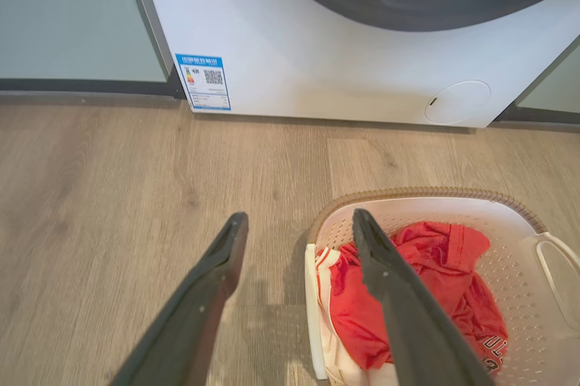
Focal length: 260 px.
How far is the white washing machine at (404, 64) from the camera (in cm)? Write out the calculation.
Real size ≈ 59.8 cm
Endpoints: (174, 64), (550, 64)
Size in pixels = 550 − 174 = 376 px
Depth = focal length × real size / size in pixels = 260 × 59.8 / 376 = 41.4 cm
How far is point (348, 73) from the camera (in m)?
0.418
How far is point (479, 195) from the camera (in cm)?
32.8
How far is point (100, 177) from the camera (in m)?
0.443
